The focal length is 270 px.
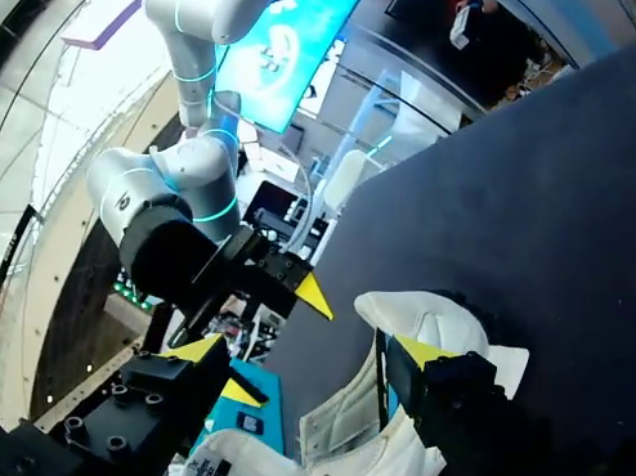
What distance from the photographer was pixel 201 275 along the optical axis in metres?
0.221

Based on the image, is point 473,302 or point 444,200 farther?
point 444,200

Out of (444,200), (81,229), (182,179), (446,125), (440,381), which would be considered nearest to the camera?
(440,381)

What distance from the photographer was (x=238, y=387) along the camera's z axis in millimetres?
183

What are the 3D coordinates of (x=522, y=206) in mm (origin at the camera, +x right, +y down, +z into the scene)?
(195, -29, 205)

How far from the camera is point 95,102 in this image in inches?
128.35

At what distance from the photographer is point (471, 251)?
0.839 ft

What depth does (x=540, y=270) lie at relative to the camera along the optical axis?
0.159 m

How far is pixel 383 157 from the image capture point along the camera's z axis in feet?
5.656

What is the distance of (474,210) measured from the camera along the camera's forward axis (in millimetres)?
280

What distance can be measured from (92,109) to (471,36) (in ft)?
18.608

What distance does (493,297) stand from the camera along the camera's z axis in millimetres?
198

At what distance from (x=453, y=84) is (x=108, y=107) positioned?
557.1cm

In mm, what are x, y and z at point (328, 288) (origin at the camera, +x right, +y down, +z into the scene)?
(28, 130, 691)

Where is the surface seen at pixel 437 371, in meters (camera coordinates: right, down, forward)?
(0.036, 0.040, 0.069)

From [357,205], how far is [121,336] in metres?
7.475

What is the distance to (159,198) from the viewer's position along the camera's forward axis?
24.2cm

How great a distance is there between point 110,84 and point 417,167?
18.238 feet

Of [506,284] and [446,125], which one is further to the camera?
[446,125]

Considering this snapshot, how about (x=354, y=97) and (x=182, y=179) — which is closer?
(x=182, y=179)

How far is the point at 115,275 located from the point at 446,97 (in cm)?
721.6

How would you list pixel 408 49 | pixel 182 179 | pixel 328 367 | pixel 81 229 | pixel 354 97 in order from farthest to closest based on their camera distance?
pixel 81 229
pixel 354 97
pixel 408 49
pixel 328 367
pixel 182 179

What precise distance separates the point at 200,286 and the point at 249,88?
157.6 cm
